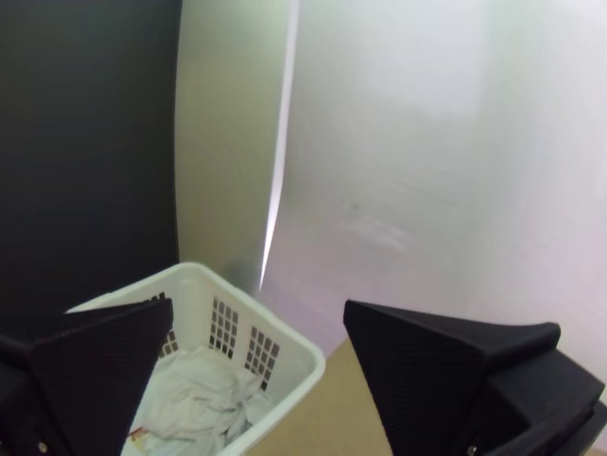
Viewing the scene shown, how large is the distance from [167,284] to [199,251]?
56.7 centimetres

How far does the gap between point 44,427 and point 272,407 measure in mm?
630

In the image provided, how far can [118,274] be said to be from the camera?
1.036m

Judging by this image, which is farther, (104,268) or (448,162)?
(104,268)

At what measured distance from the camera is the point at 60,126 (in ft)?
2.101

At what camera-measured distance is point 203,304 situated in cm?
64.5

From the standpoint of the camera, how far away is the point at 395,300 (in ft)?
2.169

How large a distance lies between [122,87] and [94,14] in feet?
0.996

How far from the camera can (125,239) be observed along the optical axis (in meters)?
1.014

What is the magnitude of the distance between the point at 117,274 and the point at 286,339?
0.903 metres

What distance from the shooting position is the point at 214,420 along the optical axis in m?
0.528

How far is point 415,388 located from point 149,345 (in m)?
0.081

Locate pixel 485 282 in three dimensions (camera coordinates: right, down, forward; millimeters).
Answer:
(388, 109, 519)

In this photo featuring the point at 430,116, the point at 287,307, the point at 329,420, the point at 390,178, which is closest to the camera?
the point at 329,420

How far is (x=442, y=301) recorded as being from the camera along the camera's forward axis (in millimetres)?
590

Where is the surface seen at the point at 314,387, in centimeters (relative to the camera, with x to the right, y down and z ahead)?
(2.6, 26.2, 43.3)

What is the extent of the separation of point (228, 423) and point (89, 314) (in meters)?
0.628

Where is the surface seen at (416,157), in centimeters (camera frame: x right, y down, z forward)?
(23.3, -14.1, 55.1)

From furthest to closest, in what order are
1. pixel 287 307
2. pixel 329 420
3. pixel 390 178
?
pixel 287 307, pixel 390 178, pixel 329 420

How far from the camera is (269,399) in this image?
56.6 centimetres

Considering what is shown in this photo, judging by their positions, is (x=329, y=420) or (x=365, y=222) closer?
(x=329, y=420)

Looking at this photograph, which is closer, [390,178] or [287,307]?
[390,178]

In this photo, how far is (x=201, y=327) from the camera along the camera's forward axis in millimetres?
666
